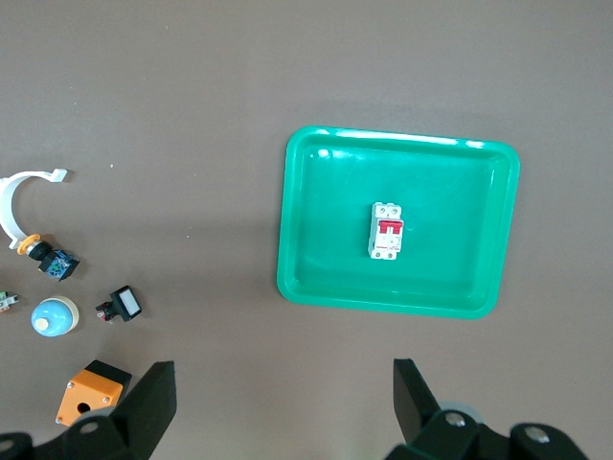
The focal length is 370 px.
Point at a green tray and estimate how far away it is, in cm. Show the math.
Position in the image: (454, 186)
Endpoints: (282, 212), (508, 232)
Apparent span = √((508 − 282)² + (232 − 212)²) = 227 px
Actual span ≈ 33.4 cm
Distance from the camera = focal length × actual span ÷ apparent span = 370 × 33.4 ÷ 227 = 54.4 cm
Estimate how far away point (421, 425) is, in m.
0.112
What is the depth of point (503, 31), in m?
0.516
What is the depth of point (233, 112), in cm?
54.8
